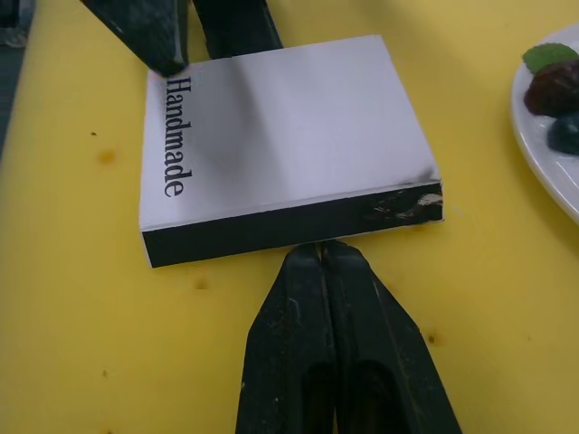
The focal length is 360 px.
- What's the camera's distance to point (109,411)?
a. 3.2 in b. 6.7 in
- a
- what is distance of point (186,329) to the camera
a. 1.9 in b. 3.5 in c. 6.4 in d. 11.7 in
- b
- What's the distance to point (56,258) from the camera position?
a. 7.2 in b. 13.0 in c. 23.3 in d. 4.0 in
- d
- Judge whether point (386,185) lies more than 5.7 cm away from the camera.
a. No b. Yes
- b
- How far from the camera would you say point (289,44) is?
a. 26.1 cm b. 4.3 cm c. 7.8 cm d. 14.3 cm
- d
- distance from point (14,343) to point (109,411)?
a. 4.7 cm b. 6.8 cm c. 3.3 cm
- c
